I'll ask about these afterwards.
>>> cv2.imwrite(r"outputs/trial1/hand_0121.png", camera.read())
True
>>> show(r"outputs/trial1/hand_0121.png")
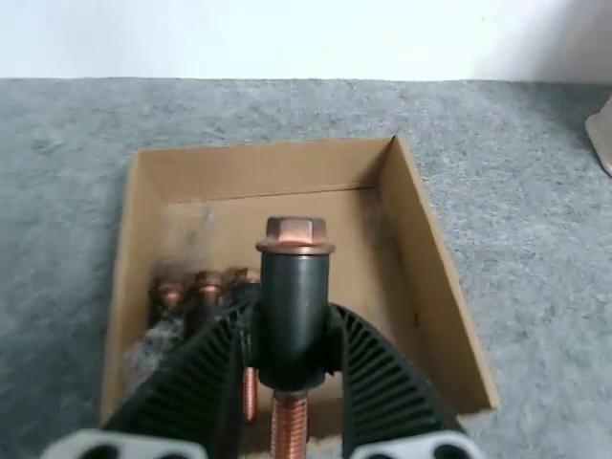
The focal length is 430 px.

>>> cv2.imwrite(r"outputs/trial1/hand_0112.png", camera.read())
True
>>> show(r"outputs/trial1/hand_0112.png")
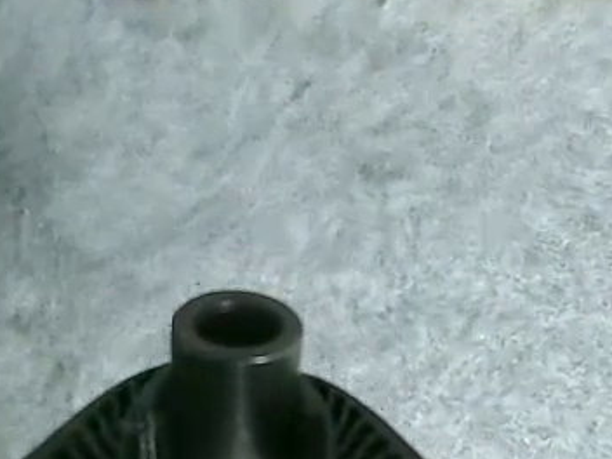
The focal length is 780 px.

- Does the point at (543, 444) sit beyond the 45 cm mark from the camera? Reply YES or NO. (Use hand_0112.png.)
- NO
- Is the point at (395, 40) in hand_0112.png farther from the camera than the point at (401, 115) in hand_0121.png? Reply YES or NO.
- NO
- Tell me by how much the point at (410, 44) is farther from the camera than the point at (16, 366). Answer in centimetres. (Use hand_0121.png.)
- About 13.4 cm
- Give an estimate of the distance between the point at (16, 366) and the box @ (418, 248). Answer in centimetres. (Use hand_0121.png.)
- About 22.9 cm
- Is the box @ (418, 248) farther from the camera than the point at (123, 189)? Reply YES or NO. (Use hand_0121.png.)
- NO
